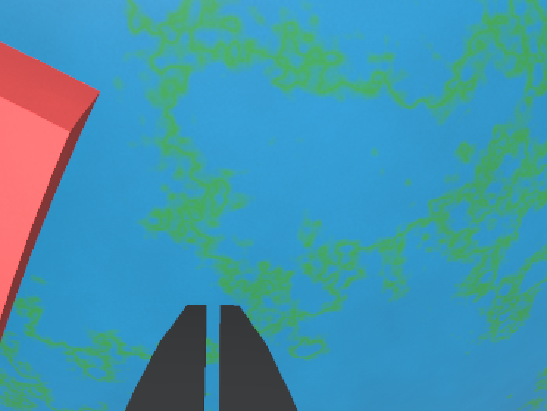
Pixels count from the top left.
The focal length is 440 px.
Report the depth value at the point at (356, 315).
Around 0.147 m
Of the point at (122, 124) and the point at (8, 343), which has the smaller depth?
The point at (122, 124)
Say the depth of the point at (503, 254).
Around 0.142 m
